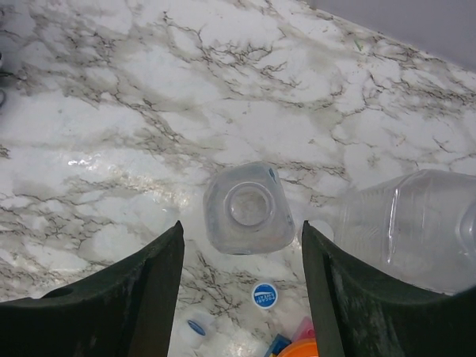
How much left-right adjustment before the fingers are lined up with the bottle at pixel (428, 227)? A rough figure will do. right by 112 mm
Quick check: fingertips to the bottle at pixel (428, 227), along the approach axis, how far? A rough figure will do. 23 mm
